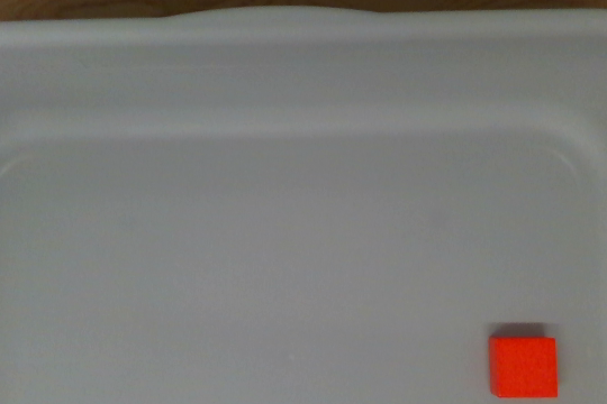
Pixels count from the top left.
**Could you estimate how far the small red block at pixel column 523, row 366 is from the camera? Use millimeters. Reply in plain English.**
The range from the camera to the small red block at pixel column 523, row 366 is 510 mm.

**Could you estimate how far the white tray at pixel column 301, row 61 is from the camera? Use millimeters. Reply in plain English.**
The range from the camera to the white tray at pixel column 301, row 61 is 482 mm.

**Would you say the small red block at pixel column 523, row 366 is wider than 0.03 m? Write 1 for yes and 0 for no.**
1

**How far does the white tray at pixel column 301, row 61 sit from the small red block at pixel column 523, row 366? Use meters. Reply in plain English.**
The actual distance between the small red block at pixel column 523, row 366 and the white tray at pixel column 301, row 61 is close to 0.275 m.

